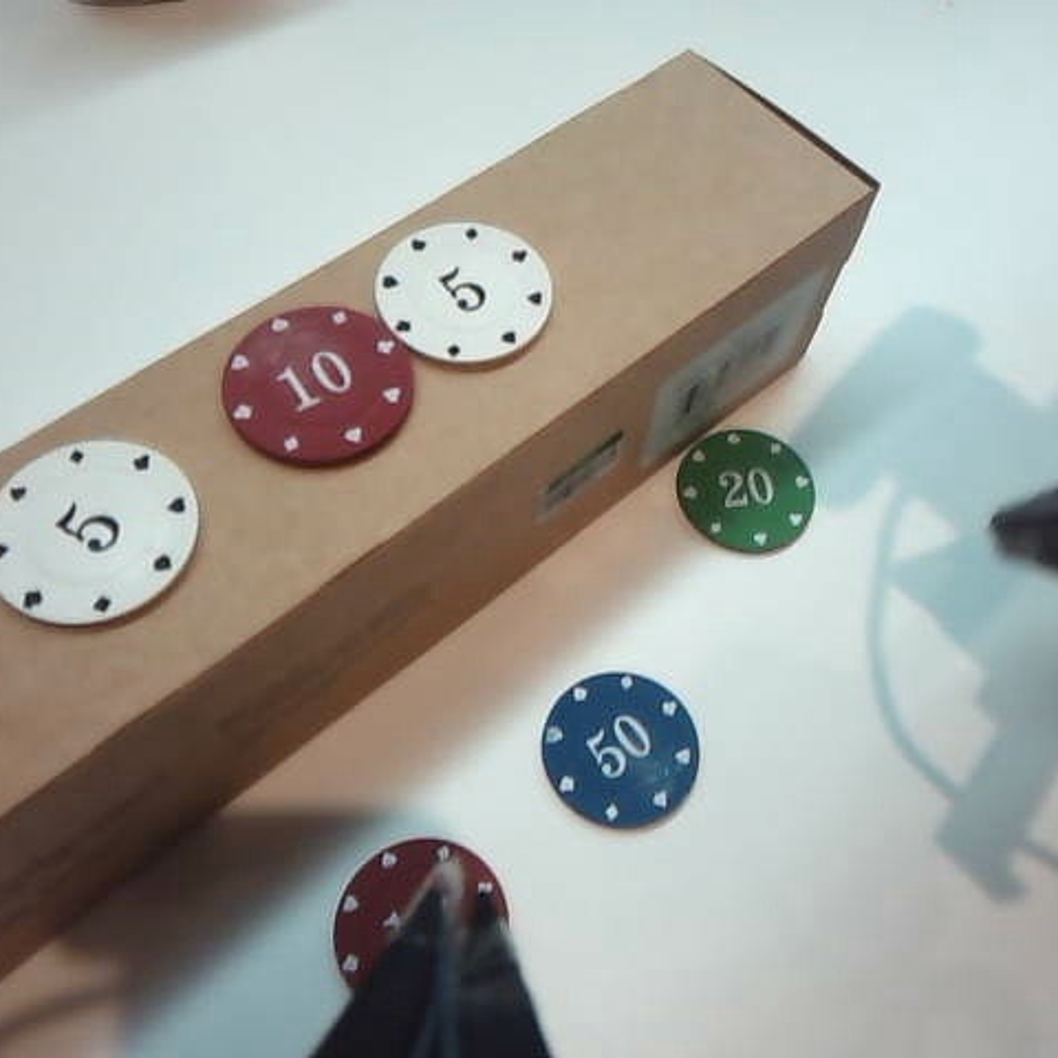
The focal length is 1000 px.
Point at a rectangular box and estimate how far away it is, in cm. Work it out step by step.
Position in the image: (642, 243)
Endpoints: (158, 362), (398, 672)
Size in pixels = √((398 - 158)² + (672 - 362)²) = 392 px
Actual size ≈ 8.9 cm
Depth = focal length · actual size / size in pixels = 1000 · 8.9 / 392 = 22.7 cm
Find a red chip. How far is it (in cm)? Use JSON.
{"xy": [397, 884], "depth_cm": 22.5}
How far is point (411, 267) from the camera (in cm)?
21.9
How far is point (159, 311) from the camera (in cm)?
29.2
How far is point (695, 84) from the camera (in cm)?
25.5
